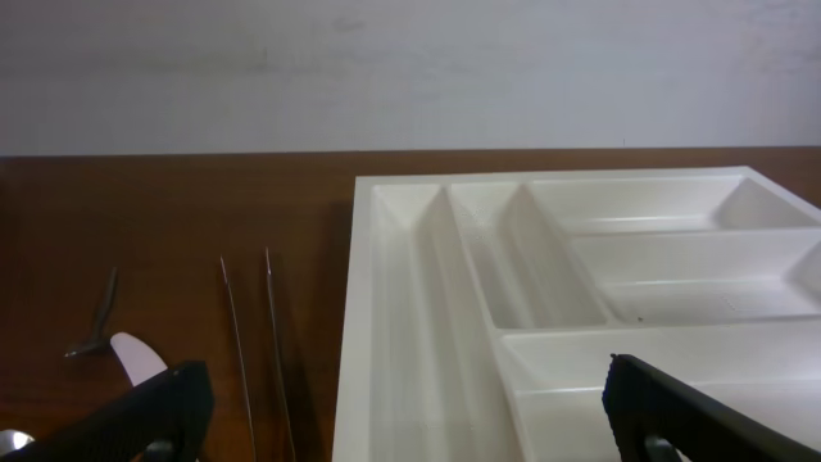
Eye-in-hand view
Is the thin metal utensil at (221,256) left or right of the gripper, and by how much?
183 mm to the left.
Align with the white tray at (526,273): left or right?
Right.
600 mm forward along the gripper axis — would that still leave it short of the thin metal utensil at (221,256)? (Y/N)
N.
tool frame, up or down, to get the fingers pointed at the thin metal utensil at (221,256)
Down.
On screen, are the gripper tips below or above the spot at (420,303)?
Below.
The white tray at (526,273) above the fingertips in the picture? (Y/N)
Y.
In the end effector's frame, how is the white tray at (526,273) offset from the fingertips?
102 mm to the right / 125 mm down / 247 mm forward.
